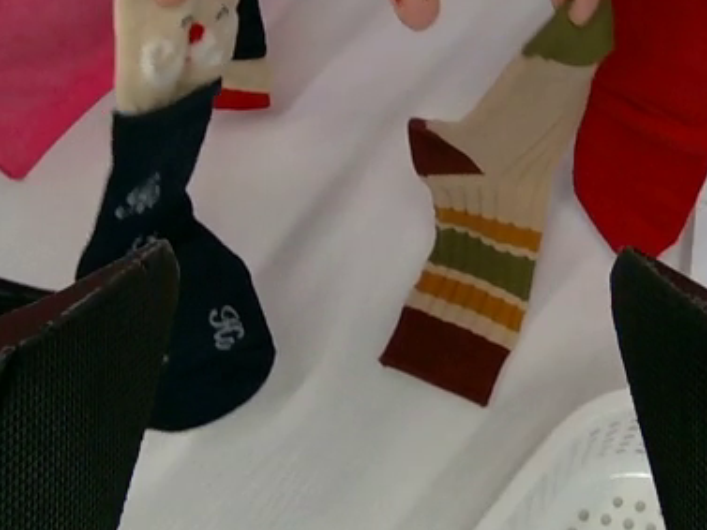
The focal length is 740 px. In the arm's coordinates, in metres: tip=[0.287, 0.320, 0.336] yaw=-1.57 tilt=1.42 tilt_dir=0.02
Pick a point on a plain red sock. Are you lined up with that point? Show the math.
Plain red sock: at (668, 94)
Spot straight below the gripper: (437, 486)
Error right in the picture ≈ 0.110 m
Error up in the picture ≈ 0.136 m
Picture right, in the arm's axes = (cos(yaw), sin(yaw)) = (cos(-1.57), sin(-1.57)) = (0.001, -1.000)
Picture up, in the arm's axes = (-sin(yaw), cos(yaw)) = (1.000, 0.001)
Move = error right × picture right + error up × picture up = 0.110 × (0.001, -1.000) + 0.136 × (1.000, 0.001) = (0.136, -0.110) m
Target = tip + move = (0.287, 0.320) + (0.136, -0.110) = (0.423, 0.210) m
Length of the move = √(0.136² + (-0.110)²) = 0.175 m
Lined up (within 0.02 m)? 0.175 ≥ 0.02, so no
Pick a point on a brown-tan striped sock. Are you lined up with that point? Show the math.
Brown-tan striped sock: at (481, 229)
Spot straight below the gripper: (437, 486)
Error right in the picture ≈ 0.029 m
Error up in the picture ≈ 0.138 m
Picture right, in the arm's axes = (cos(yaw), sin(yaw)) = (cos(-1.57), sin(-1.57)) = (0.001, -1.000)
Picture up, in the arm's axes = (-sin(yaw), cos(yaw)) = (1.000, 0.001)
Move = error right × picture right + error up × picture up = 0.029 × (0.001, -1.000) + 0.138 × (1.000, 0.001) = (0.138, -0.029) m
Target = tip + move = (0.287, 0.320) + (0.138, -0.029) = (0.425, 0.291) m
Length of the move = √(0.138² + (-0.029)²) = 0.141 m
Lined up (within 0.02 m)? 0.141 ≥ 0.02, so no
